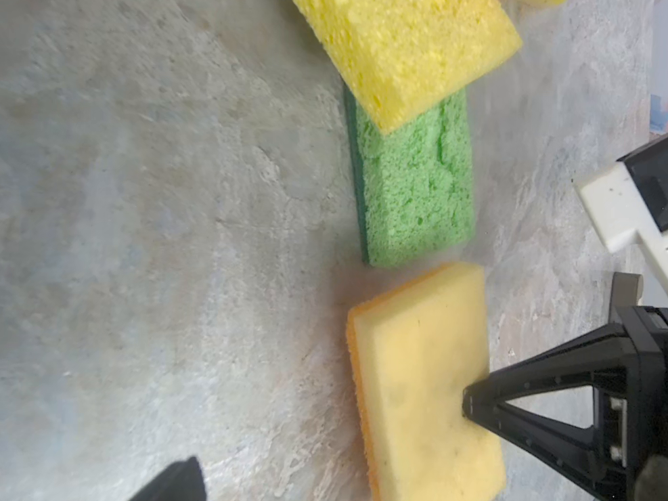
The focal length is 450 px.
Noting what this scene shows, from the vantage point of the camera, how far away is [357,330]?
0.184 m

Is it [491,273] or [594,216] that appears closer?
[594,216]

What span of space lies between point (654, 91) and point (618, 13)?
0.235 m

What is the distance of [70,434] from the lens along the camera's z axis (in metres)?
0.153

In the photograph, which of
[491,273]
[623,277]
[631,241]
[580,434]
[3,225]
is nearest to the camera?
[3,225]

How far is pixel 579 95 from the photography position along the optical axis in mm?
385

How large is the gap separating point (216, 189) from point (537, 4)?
28.1 cm

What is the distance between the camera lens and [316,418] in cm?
21.0

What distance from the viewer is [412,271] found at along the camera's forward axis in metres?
0.246

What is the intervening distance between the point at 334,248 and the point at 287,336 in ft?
0.135

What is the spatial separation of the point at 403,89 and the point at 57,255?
0.377ft

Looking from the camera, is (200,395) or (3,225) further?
(200,395)

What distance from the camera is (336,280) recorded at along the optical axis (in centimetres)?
21.2

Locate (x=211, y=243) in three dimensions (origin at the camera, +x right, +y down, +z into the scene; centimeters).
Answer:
(-4.2, -0.3, 17.5)

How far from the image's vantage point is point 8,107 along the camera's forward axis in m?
0.138

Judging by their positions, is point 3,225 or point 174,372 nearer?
point 3,225

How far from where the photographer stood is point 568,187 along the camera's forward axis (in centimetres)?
37.7

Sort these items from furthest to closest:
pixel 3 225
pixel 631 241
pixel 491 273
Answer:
1. pixel 491 273
2. pixel 631 241
3. pixel 3 225

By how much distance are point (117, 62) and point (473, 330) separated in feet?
0.568

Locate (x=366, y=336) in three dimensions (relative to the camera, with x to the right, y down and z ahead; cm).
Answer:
(1.4, 3.1, 18.2)

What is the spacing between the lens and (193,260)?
0.172 m

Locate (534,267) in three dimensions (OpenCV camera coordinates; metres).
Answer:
(0.159, 0.013, 0.339)

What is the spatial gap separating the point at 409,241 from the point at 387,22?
92 millimetres
